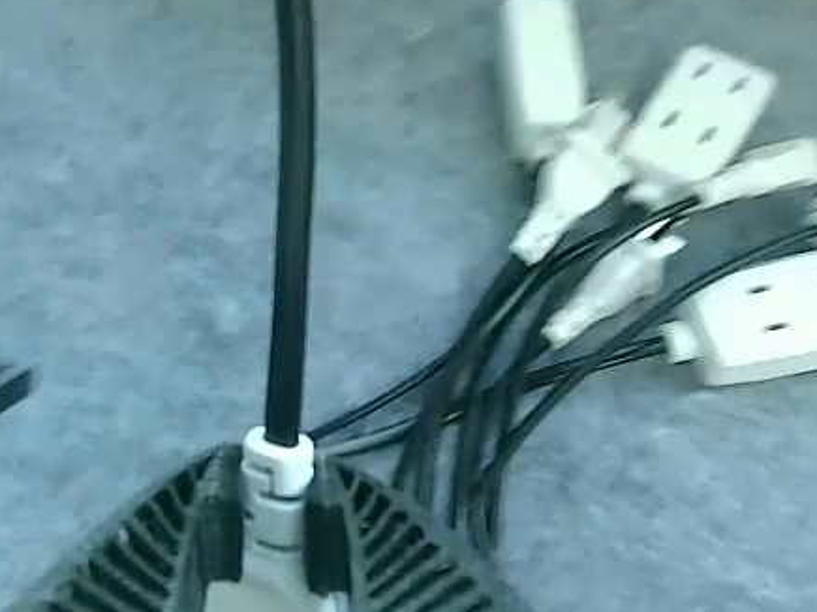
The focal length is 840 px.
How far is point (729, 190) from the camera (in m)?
0.252
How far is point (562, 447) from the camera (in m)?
0.246
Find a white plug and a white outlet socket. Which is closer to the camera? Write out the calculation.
White plug: at (812, 310), depth ≈ 23.3 cm
White outlet socket: at (703, 109), depth ≈ 26.3 cm
Depths: 23.3 < 26.3
Closer: white plug
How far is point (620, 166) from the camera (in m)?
0.256
